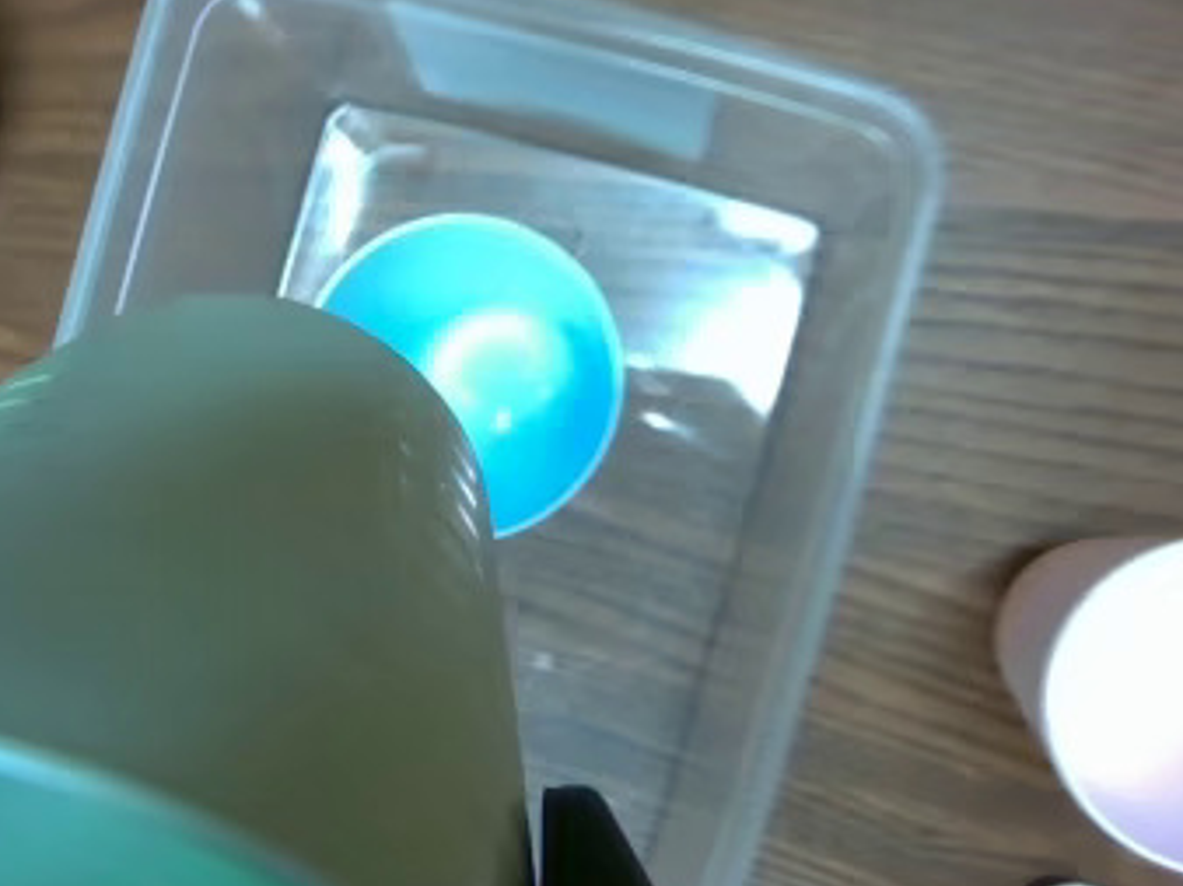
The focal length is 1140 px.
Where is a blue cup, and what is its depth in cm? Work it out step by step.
Position in the image: (484, 302)
Edge pixels: (406, 225), (593, 470)
Span in the image = sqrt((593 - 406)**2 + (470 - 225)**2) = 308 px
True span ~ 7.1 cm
Distance from the camera = focal length * true span / span in the image = 1140 * 7.1 / 308 = 26.3 cm
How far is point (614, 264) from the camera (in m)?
0.344
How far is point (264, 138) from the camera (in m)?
0.322
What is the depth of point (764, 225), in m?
0.337
